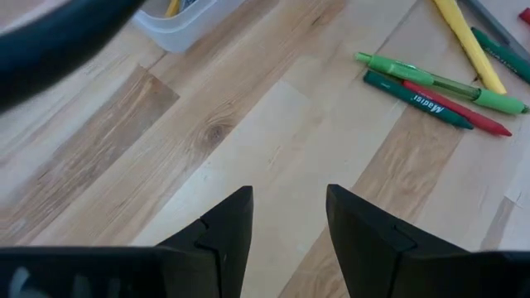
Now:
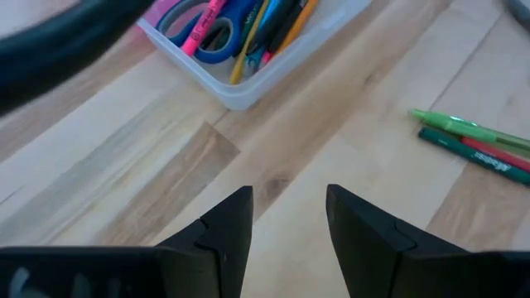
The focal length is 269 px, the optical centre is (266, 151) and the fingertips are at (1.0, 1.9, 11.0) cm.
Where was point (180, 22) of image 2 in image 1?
out of view
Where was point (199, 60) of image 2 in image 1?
out of view
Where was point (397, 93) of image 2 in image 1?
[344, 36]
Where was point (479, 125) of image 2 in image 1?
[418, 68]
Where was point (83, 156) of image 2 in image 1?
out of view
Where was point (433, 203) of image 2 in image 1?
[373, 145]
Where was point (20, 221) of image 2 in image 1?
out of view
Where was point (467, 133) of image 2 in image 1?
[408, 76]
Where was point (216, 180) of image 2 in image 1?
[153, 127]
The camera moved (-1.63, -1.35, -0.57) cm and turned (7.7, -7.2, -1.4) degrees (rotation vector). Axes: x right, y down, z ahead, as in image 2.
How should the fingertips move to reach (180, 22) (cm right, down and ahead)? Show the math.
In image 1: out of view, so can't triangulate
Estimated depth: about 24.7 cm
Right of the camera = (x - centre x) * depth / focal length = (180 - 266) * 24.7 / 269 = -7.9 cm
Down from the camera = (y - centre y) * depth / focal length = (22 - 151) * 24.7 / 269 = -11.8 cm
From the fingertips = (right, down, depth) - fingertips = (-7.9, -11.8, 24.7) - (1.0, 1.9, 11.0) = (-8.9, -13.7, 13.7) cm
Between the fingers? no
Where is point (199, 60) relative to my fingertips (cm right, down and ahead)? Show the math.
In image 1: out of view, so can't triangulate
Estimated depth: about 21.8 cm
Right of the camera = (x - centre x) * depth / focal length = (199 - 266) * 21.8 / 269 = -5.4 cm
Down from the camera = (y - centre y) * depth / focal length = (60 - 151) * 21.8 / 269 = -7.4 cm
From the fingertips = (right, down, depth) - fingertips = (-5.4, -7.4, 21.8) - (1.0, 1.9, 11.0) = (-6.4, -9.3, 10.8) cm
Between the fingers? no
